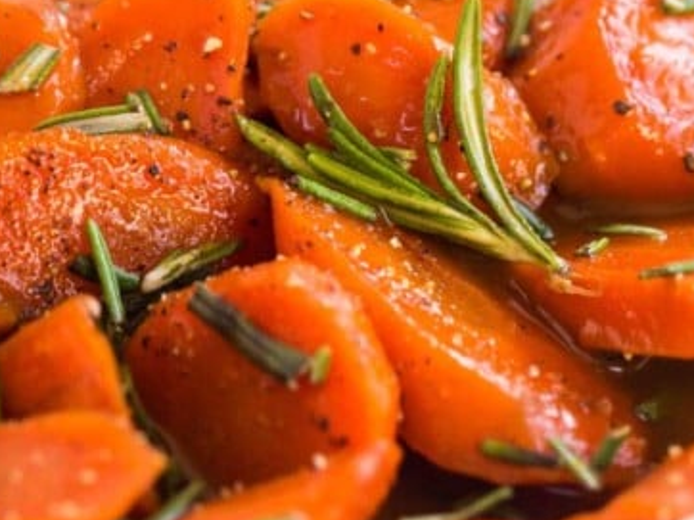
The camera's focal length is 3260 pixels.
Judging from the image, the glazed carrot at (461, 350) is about 48mm long.
